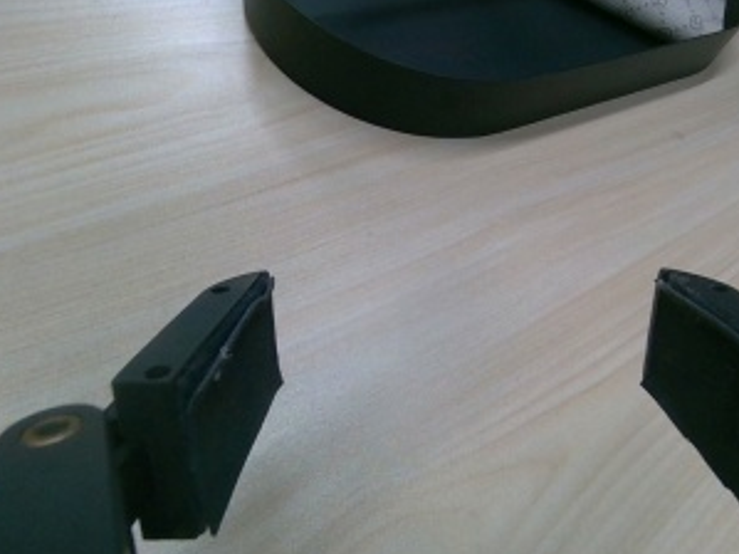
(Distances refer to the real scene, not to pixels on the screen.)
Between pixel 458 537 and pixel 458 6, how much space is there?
0.786 ft

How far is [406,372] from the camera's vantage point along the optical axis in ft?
0.52

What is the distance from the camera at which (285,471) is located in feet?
0.45

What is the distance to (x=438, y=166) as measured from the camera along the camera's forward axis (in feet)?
0.67

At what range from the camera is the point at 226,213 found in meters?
0.17

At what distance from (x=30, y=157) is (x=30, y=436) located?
13.6cm

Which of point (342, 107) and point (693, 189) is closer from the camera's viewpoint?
point (342, 107)

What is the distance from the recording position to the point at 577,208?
207 mm

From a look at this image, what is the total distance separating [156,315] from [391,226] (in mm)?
79

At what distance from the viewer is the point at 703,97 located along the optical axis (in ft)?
0.89

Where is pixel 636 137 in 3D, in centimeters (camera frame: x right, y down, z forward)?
(12.4, -6.5, 23.9)

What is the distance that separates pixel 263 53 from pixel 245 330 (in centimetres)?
16.6

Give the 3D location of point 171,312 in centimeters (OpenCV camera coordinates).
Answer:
(-5.5, 1.0, 15.4)

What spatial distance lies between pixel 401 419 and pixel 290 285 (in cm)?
5.2

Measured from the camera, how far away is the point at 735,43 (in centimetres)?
31.1

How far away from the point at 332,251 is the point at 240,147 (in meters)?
0.05

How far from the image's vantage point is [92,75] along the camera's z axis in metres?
0.19

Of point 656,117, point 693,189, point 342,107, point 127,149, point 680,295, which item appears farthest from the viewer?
point 656,117

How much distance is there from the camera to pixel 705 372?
0.259 ft

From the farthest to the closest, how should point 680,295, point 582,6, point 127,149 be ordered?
point 582,6 > point 127,149 > point 680,295

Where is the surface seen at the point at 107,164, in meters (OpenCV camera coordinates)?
(-0.082, -0.036, 0.175)

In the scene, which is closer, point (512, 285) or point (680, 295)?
point (680, 295)
